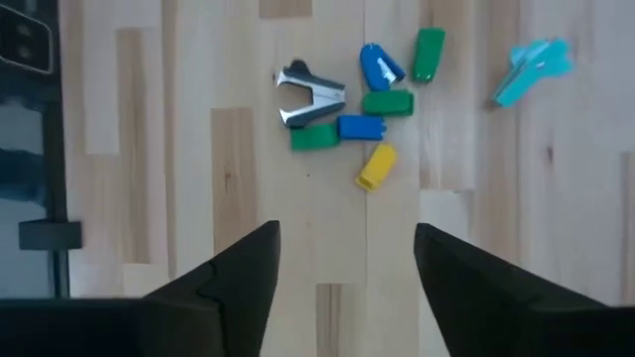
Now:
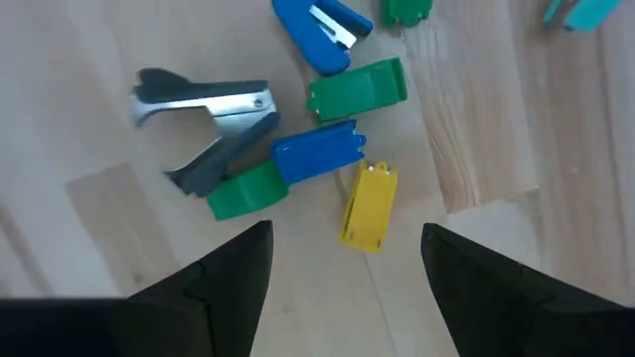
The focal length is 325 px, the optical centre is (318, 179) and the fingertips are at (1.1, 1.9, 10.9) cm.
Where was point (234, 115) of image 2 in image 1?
[323, 97]
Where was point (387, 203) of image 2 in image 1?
[386, 167]
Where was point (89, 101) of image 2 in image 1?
[247, 70]
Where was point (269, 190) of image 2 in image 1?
[329, 138]
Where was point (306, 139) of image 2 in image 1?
[357, 118]
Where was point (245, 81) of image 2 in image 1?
[335, 82]
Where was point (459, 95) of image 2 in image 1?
[441, 127]
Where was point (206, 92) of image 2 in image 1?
[315, 81]
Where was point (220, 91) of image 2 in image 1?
[322, 83]
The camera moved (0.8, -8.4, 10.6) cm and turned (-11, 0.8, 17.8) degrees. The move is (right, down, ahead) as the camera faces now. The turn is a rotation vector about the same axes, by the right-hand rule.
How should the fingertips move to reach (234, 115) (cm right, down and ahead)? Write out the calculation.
In image 1: (323, 97)
Lens distortion: small
Corrected for the turn = (323, 97) rotated by (11, -0.8, -17.8) degrees = (282, 31)
Disparity in y = 31 − 115 = -84 px
Pixels from centre = 31 − 179 = -148 px
Depth = (focal length × move down − pixels from centre × move ahead) ÷ disparity = (325 × (-8.4) − (-148) × 10.6) ÷ (-84) = (-2730 − (-1568.8)) ÷ (-84) = -1161.2 ÷ (-84) = 13.8 cm
Right of the camera = (x − centre x) × depth ÷ focal length = (234 − 318) × 13.8 ÷ 325 = -3.6 cm
Down from the camera = (y − centre y) × depth ÷ focal length = (115 − 179) × 13.8 ÷ 325 = -2.7 cm
From the fingertips = (right, down, depth) − fingertips = (-3.6, -2.7, 13.8) − (1.1, 1.9, 10.9) = (-4.7, -4.6, 2.9) cm
If I closed now, would that point be between the fingertips? no
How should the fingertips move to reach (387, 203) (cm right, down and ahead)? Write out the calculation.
In image 1: (386, 167)
Lens distortion: small
Corrected for the turn = (386, 167) rotated by (11, -0.8, -17.8) degrees = (366, 84)
Disparity in y = 84 − 203 = -119 px
Pixels from centre = 84 − 179 = -95 px
Depth = (focal length × move down − pixels from centre × move ahead) ÷ disparity = (325 × (-8.4) − (-95) × 10.6) ÷ (-119) = (-2730 − (-1007)) ÷ (-119) = -1723 ÷ (-119) = 14.5 cm
Right of the camera = (x − centre x) × depth ÷ focal length = (387 − 318) × 14.5 ÷ 325 = 3.1 cm
Down from the camera = (y − centre y) × depth ÷ focal length = (203 − 179) × 14.5 ÷ 325 = 1.1 cm
From the fingertips = (right, down, depth) − fingertips = (3.1, 1.1, 14.5) − (1.1, 1.9, 10.9) = (2.0, -0.8, 3.6) cm
If I closed now, would that point be between the fingertips? no
